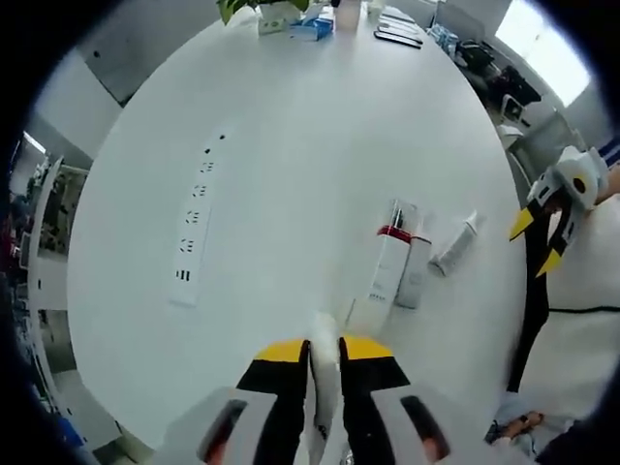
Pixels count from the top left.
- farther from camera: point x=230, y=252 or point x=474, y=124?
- Point x=474, y=124, it's more distant.
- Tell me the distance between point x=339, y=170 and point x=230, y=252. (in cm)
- Around 17.9 centimetres, point to point.
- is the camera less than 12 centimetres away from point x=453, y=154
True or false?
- False.
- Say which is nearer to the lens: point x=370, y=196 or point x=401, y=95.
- Point x=370, y=196 is nearer the lens.
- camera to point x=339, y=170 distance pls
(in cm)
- It's 26.2 centimetres away.
